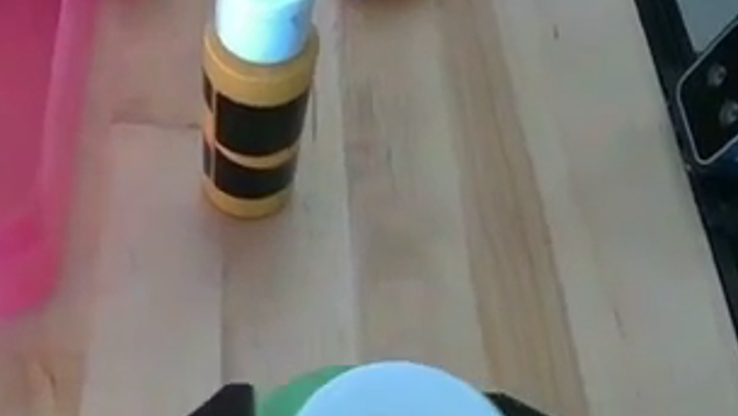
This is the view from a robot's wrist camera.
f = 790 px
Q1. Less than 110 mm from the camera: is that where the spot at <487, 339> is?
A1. No

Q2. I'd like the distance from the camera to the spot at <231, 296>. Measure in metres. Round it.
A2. 0.26 m

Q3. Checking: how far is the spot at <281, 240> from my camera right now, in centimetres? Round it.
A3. 28 cm

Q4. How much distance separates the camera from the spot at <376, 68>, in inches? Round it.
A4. 13 in

